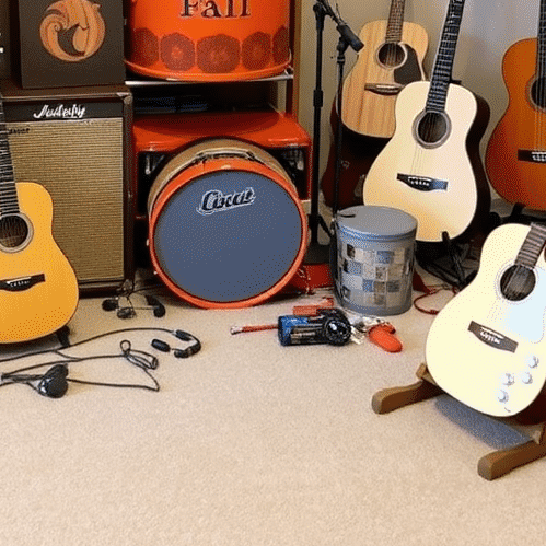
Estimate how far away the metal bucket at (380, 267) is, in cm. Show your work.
Endpoints: (377, 205), (377, 316)
Actual span ≈ 29.1 cm
Span in the image = 316 - 205 = 111 px
Focal length ≈ 1330 px
Distance = focal length × actual span / span in the image = 1330 × 29.1 / 111 = 348.7 cm
